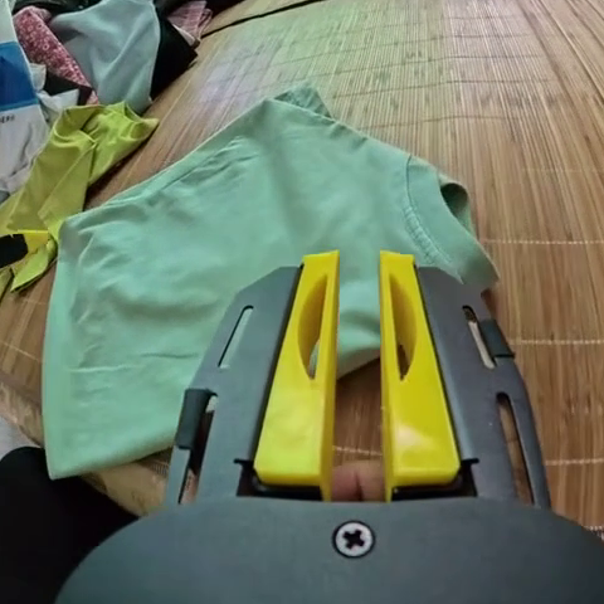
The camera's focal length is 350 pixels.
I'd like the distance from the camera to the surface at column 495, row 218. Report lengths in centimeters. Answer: Approximately 23.2 centimeters.
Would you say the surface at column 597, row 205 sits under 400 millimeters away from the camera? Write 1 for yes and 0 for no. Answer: 1
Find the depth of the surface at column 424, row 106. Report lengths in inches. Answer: Estimated at 12.3 inches.
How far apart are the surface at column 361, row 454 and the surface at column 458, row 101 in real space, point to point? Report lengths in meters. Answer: Best guess: 0.334 meters.
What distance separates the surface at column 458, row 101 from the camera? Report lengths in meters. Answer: 0.297 meters.
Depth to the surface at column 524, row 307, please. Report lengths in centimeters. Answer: About 19.9 centimeters from the camera.
